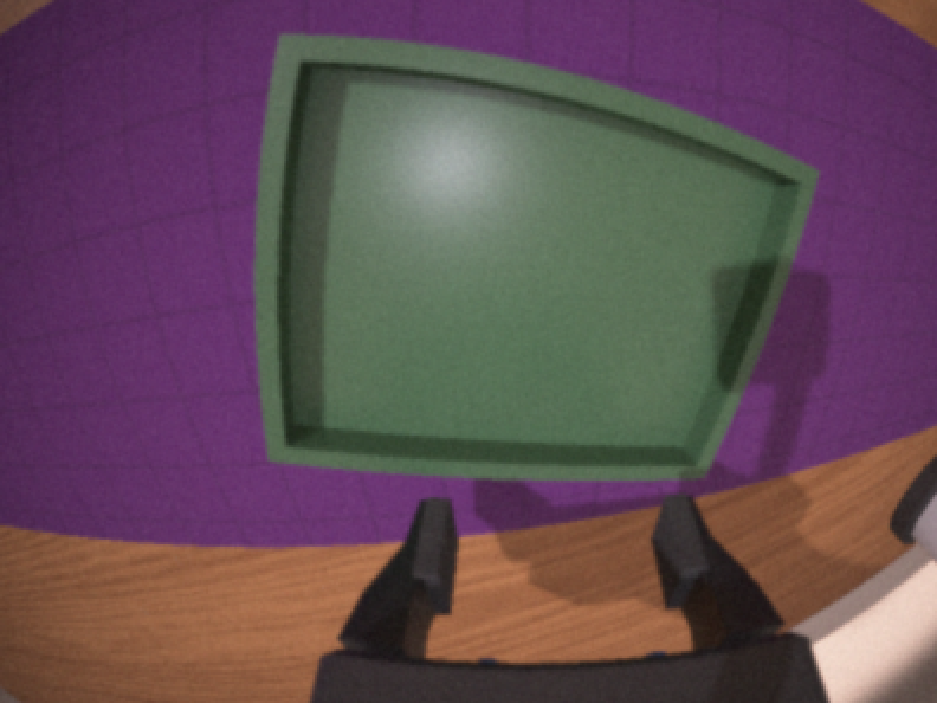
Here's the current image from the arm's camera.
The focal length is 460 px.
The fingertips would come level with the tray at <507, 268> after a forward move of 3 cm.
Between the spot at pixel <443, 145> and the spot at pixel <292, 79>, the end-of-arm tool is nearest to the spot at pixel <443, 145>.
